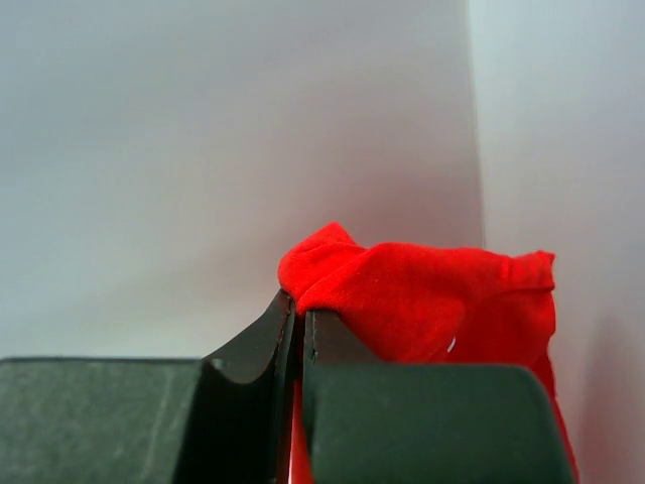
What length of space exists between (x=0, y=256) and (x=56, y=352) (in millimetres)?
130

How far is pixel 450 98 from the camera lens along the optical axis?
1.100ft

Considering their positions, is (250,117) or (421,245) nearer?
(250,117)

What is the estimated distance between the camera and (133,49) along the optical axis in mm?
300

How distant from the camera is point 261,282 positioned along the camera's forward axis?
0.410m

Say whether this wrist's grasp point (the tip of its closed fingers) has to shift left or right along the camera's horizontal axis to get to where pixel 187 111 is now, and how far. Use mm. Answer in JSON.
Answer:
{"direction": "left", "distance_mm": 104}

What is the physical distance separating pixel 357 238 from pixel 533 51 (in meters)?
0.211

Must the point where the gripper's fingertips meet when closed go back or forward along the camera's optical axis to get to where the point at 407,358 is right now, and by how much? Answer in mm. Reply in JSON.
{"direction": "back", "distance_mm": 28}

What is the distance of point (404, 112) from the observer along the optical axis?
1.105 feet

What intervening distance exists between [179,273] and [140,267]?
0.037 metres

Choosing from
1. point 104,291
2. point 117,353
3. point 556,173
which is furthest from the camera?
point 117,353

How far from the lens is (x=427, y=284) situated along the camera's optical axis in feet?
0.423

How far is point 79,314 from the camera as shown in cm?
40.7

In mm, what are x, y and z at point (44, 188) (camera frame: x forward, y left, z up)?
(338, 241, 52)

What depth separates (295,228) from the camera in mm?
378

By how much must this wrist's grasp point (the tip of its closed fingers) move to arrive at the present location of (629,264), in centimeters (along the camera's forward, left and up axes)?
(5.9, -17.0, 0.8)

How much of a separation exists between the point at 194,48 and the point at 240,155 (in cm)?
8.8

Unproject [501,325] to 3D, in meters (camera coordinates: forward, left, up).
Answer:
(0.151, -0.069, -0.030)

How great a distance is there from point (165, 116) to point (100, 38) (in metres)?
0.069

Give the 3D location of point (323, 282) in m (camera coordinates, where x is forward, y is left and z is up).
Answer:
(0.118, 0.000, -0.010)

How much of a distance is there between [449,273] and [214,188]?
0.263 metres

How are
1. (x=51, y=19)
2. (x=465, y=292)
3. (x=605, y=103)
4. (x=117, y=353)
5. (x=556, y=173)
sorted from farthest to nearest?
1. (x=117, y=353)
2. (x=51, y=19)
3. (x=556, y=173)
4. (x=605, y=103)
5. (x=465, y=292)

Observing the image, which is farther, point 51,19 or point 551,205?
point 51,19

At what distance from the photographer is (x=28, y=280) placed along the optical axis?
0.378 meters

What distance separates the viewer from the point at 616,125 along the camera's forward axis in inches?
7.55

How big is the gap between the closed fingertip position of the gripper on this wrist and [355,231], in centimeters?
24.5

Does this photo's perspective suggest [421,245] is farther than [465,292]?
Yes
